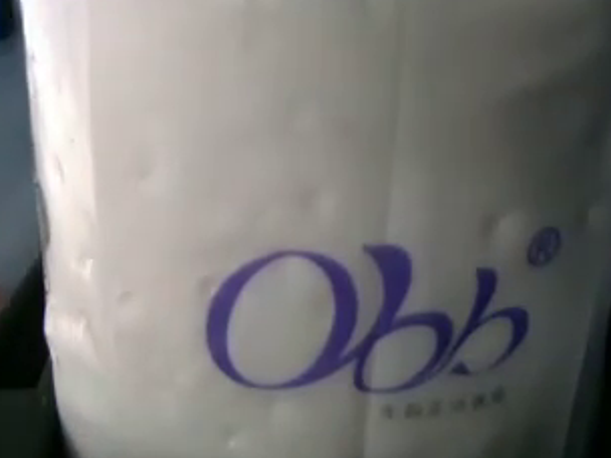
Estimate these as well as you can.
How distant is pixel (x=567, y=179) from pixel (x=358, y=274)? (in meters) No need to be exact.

0.02 meters

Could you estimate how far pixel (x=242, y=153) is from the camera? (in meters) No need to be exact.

0.06 meters

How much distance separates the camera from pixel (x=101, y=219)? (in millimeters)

62 millimeters

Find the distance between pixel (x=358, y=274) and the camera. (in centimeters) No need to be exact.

6 centimeters

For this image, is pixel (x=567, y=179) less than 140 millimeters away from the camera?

yep

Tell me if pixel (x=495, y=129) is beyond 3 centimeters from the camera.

yep

